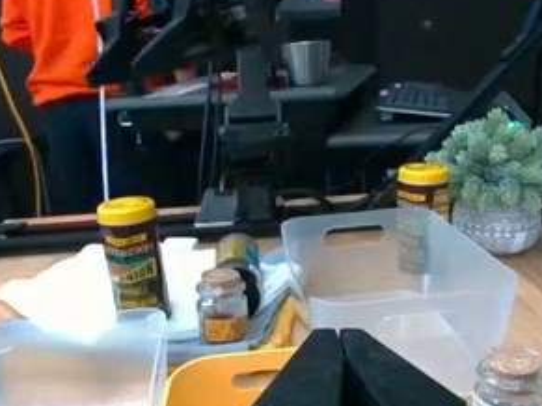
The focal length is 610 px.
- depth to the spot at (177,67): 0.489 metres
- line length the spot at (446,326) to the spot at (166,47): 0.296 metres
- the spot at (190,43) depth estimate: 0.493 metres
- far object the spot at (390,213) vs the spot at (475,12): the spot at (475,12)
- the spot at (319,0) depth estimate: 1.391 metres
